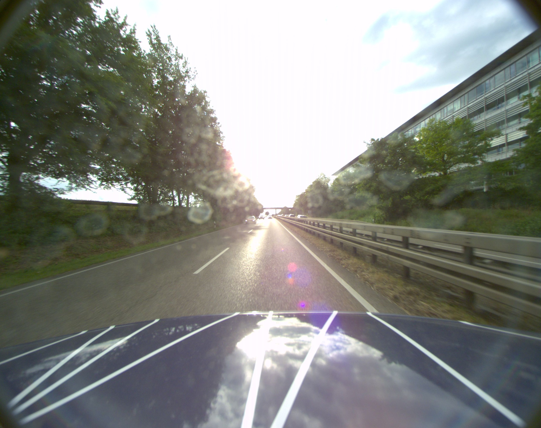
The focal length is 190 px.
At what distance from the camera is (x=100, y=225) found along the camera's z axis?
12402 millimetres

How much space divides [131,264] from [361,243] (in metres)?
8.17

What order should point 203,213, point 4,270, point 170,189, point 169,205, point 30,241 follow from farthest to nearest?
point 203,213
point 170,189
point 169,205
point 30,241
point 4,270

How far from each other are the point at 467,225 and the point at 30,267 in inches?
1042

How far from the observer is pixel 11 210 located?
329 inches

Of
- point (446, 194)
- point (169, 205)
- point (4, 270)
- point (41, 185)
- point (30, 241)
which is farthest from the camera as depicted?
point (446, 194)

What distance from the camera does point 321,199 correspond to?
188ft

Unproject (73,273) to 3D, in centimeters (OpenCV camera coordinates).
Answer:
(-618, 180, 594)

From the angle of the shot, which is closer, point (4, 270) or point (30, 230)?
point (4, 270)

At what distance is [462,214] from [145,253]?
24.6 metres

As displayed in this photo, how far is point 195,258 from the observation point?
304 inches

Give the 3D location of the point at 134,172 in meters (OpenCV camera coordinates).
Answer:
(-9.05, -2.88, 12.50)

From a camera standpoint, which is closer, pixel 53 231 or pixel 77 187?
pixel 53 231

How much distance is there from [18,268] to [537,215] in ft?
86.5

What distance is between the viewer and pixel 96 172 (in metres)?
12.4

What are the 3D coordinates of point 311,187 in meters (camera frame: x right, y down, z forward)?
(14.02, -9.77, 66.28)

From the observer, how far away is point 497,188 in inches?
877

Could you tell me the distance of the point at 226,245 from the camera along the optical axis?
10.8 meters

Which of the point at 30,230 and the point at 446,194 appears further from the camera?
the point at 446,194

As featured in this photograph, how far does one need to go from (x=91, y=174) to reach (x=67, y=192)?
1.70 metres

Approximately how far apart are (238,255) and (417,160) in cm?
2470

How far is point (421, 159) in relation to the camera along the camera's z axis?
865 inches

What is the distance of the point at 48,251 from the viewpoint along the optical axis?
8.68 meters
